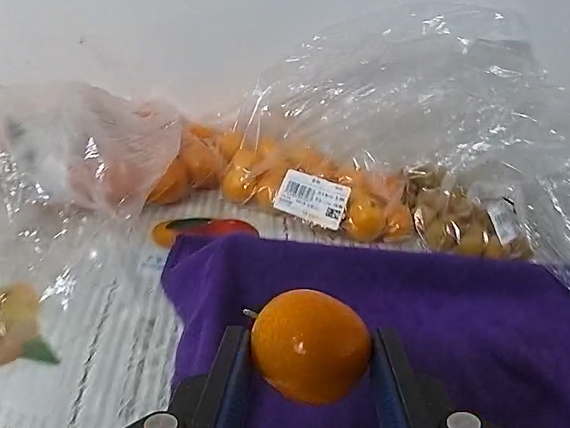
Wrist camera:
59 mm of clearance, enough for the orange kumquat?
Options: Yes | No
Yes
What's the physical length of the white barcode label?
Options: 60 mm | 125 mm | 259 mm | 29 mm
60 mm
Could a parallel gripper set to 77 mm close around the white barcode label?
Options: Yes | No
Yes
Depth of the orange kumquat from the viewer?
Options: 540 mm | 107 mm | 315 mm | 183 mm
107 mm
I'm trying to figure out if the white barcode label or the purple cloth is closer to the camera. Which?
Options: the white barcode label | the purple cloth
the purple cloth
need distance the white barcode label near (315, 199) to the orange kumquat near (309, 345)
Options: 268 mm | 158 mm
268 mm
